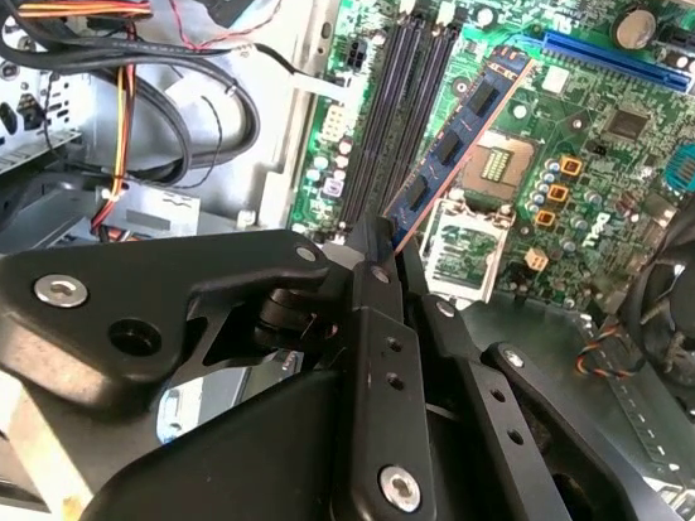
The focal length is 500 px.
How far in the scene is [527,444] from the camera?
8.1 cm

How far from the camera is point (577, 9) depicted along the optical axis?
0.268 meters

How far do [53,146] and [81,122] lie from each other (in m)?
0.036

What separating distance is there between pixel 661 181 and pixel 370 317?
296 mm

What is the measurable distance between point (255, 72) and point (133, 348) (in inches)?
10.49

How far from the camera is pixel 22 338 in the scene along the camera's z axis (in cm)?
6.4

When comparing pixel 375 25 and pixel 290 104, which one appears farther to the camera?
pixel 290 104

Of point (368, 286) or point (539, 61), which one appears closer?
point (368, 286)

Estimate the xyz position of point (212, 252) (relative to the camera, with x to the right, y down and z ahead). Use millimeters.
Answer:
(-25, -1, 95)

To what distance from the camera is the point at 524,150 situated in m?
0.305

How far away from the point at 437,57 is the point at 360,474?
26.5 cm

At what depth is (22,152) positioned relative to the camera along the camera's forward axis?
0.276m

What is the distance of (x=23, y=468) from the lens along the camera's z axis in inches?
2.83

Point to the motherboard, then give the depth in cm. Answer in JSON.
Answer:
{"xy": [597, 159], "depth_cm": 30.7}

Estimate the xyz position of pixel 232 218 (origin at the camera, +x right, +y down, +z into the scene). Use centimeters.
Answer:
(-8.0, -2.9, 35.3)

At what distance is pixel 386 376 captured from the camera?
8.3 cm

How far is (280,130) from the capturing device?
1.063 ft

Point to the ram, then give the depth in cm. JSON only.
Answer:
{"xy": [459, 136], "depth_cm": 13.9}

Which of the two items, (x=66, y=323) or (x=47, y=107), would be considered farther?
(x=47, y=107)
